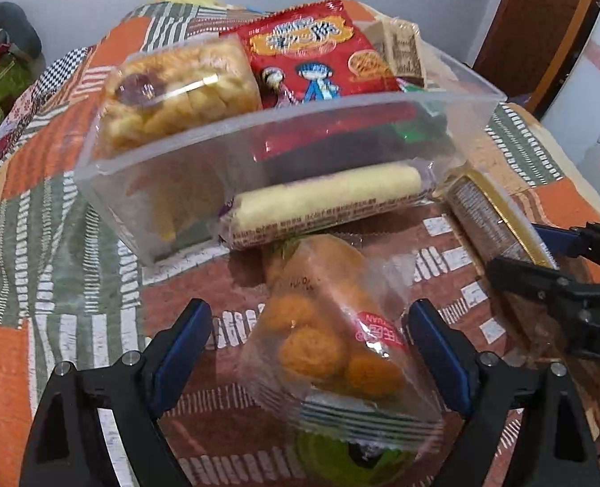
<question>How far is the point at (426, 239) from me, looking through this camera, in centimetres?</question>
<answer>14.6 centimetres</answer>
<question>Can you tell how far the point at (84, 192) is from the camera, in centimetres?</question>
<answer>8.5 centimetres</answer>
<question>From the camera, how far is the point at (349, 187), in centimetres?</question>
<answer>11.2 centimetres</answer>
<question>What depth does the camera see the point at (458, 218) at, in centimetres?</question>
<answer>15.1 centimetres</answer>
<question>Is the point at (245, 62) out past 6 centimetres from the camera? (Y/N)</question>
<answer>Y</answer>
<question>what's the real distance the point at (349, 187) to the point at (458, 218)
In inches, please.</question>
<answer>3.5 inches</answer>
